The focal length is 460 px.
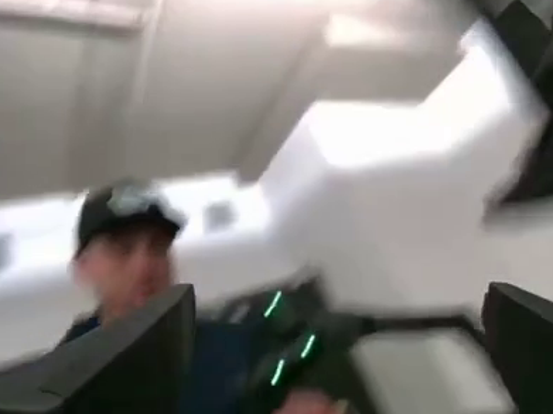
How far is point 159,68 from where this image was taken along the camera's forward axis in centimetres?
231.4

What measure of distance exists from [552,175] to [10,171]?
2845mm

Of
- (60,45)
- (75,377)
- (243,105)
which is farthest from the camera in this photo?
(243,105)

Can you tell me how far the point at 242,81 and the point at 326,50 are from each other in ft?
1.612

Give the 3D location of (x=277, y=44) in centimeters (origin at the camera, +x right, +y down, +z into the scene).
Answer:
(1.2, -85.6, 245.6)

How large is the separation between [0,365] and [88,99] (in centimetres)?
146.6

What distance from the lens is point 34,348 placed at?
2.559 m

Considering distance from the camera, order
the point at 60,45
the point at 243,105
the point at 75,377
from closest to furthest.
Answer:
the point at 75,377 → the point at 60,45 → the point at 243,105

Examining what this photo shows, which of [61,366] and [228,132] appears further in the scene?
[228,132]

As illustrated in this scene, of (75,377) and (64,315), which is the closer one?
(75,377)

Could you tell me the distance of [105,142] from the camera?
8.757ft

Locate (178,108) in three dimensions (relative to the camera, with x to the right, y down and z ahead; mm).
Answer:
(-542, -553, 2632)

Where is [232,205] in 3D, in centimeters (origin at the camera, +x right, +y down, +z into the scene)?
(-30.6, -0.7, 332.4)

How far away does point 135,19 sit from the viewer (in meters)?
2.021

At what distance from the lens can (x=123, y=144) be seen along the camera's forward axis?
108.14 inches

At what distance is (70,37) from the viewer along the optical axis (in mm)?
1993

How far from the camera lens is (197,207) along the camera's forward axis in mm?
3243

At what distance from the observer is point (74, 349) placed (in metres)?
0.073

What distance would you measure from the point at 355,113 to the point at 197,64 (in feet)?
3.775

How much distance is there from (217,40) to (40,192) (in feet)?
4.873

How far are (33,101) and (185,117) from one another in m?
0.792

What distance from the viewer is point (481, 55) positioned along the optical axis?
292.6 cm
